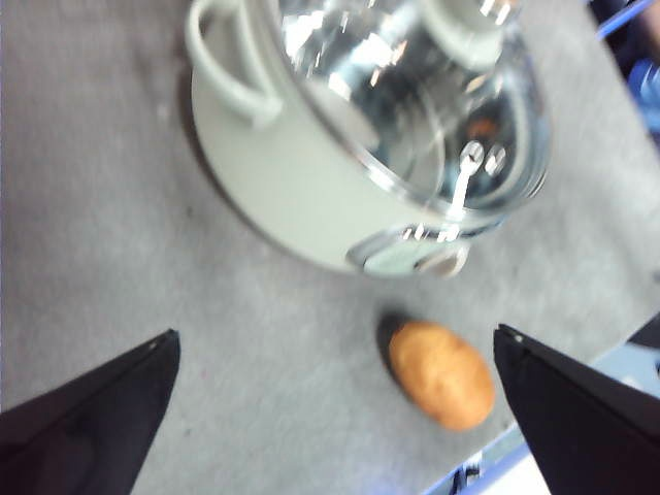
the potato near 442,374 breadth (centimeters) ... 6.5
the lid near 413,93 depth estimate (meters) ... 0.432
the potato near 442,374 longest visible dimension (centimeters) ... 9.8
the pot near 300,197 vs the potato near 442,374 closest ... pot
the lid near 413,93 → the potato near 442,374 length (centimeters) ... 25.1
